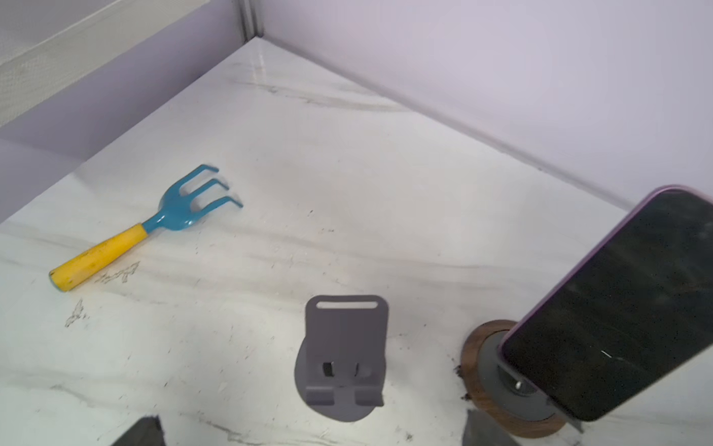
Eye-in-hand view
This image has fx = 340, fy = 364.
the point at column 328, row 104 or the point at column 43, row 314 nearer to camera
The point at column 43, row 314.
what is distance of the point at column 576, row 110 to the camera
Approx. 0.437 metres.
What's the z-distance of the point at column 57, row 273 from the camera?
Approx. 0.308 metres.
